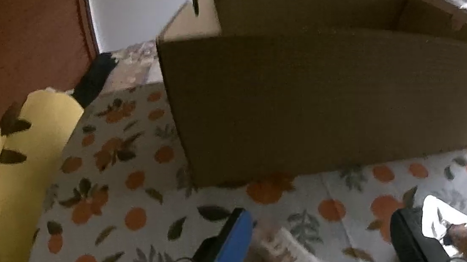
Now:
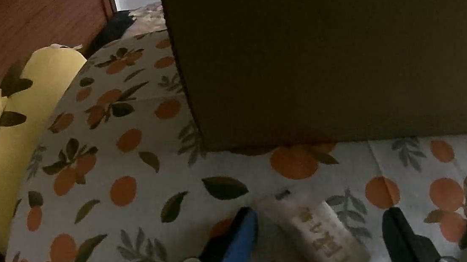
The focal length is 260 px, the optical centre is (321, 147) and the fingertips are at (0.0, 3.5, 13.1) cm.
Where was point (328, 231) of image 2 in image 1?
[286, 247]
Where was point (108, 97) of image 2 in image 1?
[112, 144]
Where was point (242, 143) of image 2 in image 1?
[226, 179]
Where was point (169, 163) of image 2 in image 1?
[170, 196]
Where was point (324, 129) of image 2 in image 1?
[289, 163]
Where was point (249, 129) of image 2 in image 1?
[230, 170]
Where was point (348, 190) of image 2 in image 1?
[304, 209]
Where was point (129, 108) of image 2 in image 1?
[131, 154]
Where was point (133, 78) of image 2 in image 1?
[131, 128]
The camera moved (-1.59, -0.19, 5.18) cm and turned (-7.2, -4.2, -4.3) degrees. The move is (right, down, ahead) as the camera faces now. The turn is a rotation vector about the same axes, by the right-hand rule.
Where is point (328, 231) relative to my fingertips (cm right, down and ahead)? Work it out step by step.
Same point in image 1: (286, 247)
Lens distortion: too large to triangulate
Depth ≈ 12.7 cm
Right of the camera ≈ 0.3 cm
Down from the camera ≈ 4.3 cm
Offset = (right, down, depth) − fingertips = (0.3, 4.3, 12.7) − (0.0, 3.5, 13.1) = (0.3, 0.8, -0.4) cm
Between the fingers? yes
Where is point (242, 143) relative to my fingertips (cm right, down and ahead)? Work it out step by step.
Same point in image 1: (226, 179)
Lens distortion: small
Corrected for the turn = (226, 179) rotated by (7.2, 4.2, 4.3) degrees = (247, 140)
Parallax in x = 247 − 242 = 5 px, too small to triangulate
Depth ≈ 14.6 cm
Right of the camera ≈ -4.6 cm
Down from the camera ≈ -0.2 cm
Offset = (right, down, depth) − fingertips = (-4.6, -0.2, 14.6) − (0.0, 3.5, 13.1) = (-4.6, -3.7, 1.5) cm
Between the fingers? no
